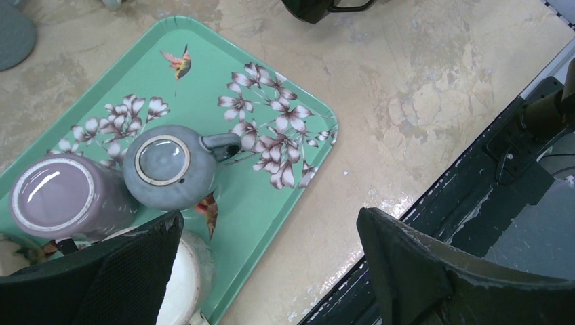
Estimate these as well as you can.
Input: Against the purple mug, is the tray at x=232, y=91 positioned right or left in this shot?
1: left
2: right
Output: 2
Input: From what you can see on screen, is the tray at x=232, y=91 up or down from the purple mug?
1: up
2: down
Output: 1
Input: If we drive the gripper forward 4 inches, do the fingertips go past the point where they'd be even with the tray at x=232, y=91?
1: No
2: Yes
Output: 1
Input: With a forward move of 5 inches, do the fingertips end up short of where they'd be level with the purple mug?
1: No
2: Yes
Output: 1
